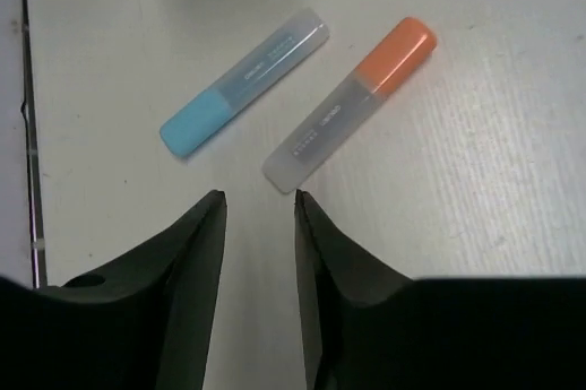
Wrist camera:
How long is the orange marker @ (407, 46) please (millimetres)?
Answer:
119 millimetres
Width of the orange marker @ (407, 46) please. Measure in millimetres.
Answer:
23 millimetres
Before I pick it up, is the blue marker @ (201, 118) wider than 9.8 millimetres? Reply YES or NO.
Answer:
YES
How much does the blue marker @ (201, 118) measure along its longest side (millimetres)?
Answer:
117 millimetres
